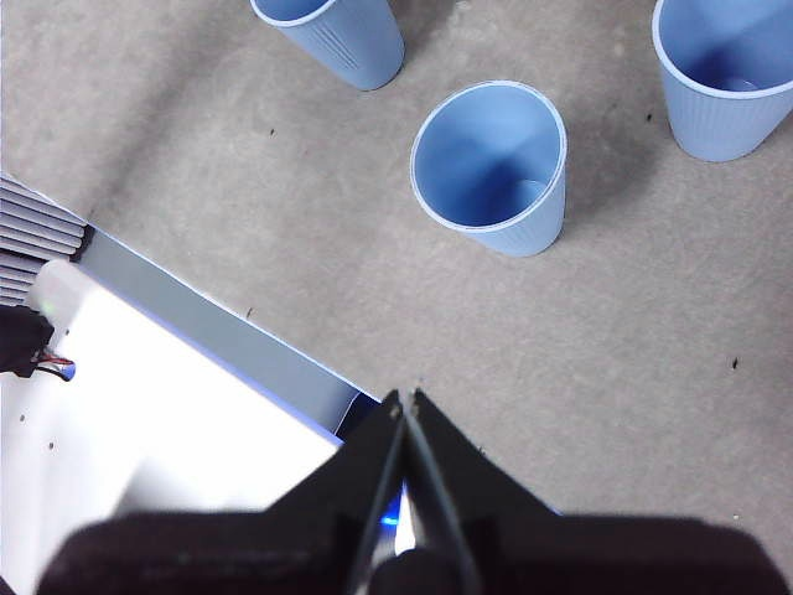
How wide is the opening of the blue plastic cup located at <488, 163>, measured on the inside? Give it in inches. 2.7
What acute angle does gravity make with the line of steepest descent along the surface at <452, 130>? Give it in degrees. 2
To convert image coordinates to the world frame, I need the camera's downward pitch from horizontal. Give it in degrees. 65
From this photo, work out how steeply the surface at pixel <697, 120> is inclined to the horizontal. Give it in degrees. 82
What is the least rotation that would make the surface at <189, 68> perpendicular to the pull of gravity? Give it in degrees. 0
